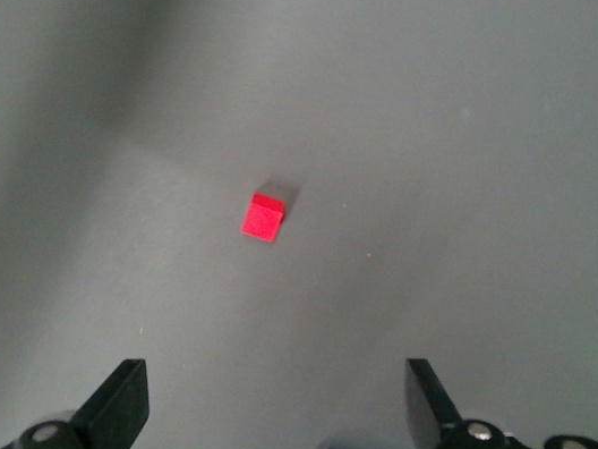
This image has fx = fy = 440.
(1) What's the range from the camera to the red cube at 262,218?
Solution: 0.45 metres
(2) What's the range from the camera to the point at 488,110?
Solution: 0.46 metres
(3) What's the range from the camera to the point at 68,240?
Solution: 0.49 metres
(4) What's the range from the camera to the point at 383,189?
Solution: 0.49 metres
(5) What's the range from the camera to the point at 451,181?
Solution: 0.48 metres
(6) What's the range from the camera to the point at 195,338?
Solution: 0.54 metres
